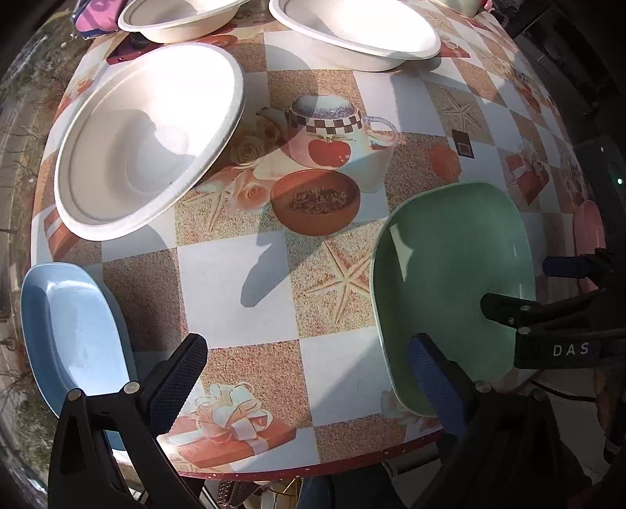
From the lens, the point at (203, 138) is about 13.2 centimeters away.
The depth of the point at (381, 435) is 13.9 centimeters.
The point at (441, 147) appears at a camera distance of 14.6 centimeters.
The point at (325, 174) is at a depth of 13.9 centimeters.
